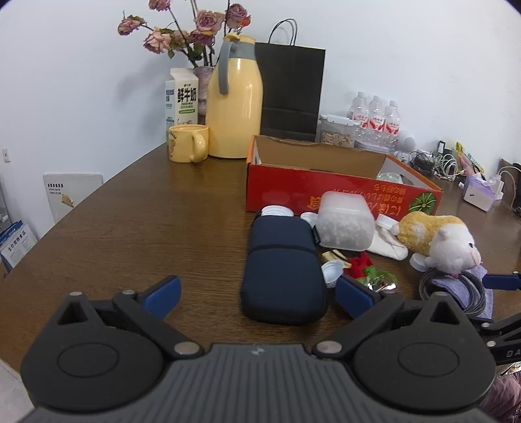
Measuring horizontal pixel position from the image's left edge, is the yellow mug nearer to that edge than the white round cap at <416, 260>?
yes
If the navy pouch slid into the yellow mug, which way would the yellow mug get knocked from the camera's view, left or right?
left
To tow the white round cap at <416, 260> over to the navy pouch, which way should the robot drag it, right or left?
left
